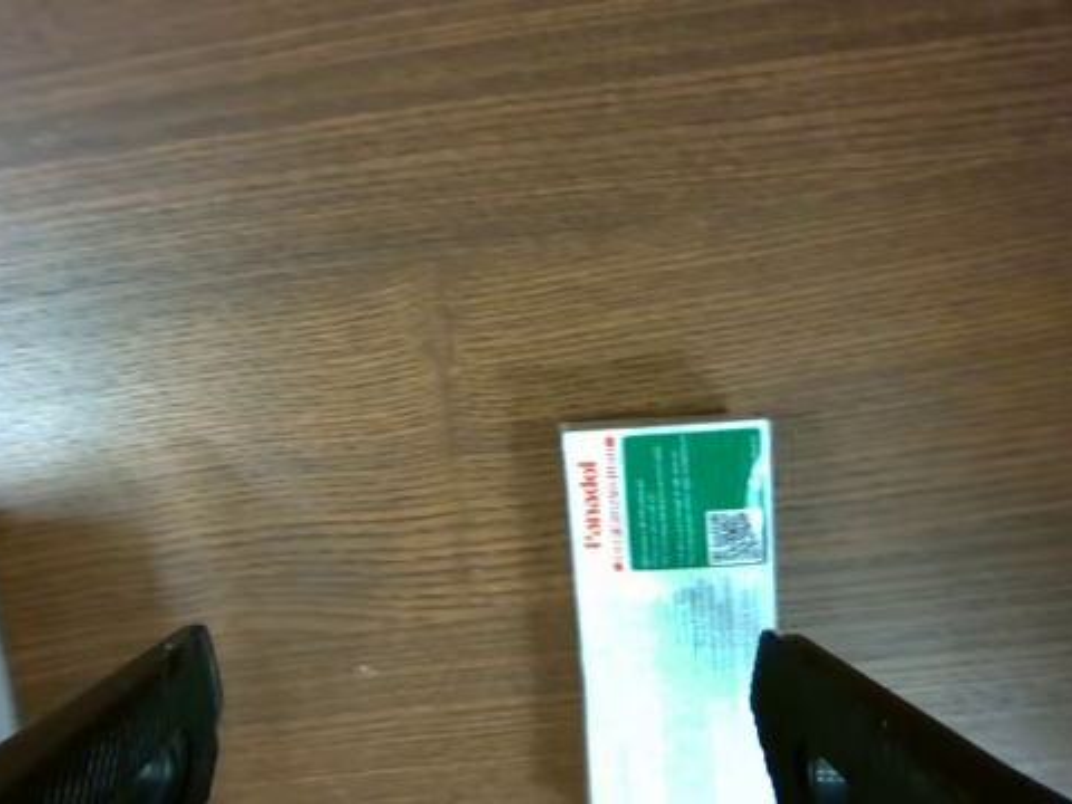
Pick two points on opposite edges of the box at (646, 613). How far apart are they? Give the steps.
Actual span: about 5.1 cm
Edge pixels: (576, 615), (777, 610)
Apparent span = sqrt((777 - 576)^2 + (615 - 610)^2) = 201 px
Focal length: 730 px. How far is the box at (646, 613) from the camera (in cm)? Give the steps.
Distance = focal length * actual span / apparent span = 730 * 5.1 / 201 = 18.5 cm
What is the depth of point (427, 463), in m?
0.209
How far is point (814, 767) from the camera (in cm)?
8.0
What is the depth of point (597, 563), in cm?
18.3
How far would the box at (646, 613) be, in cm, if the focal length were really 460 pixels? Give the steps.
Distance = focal length * actual span / apparent span = 460 * 5.1 / 201 = 11.7 cm
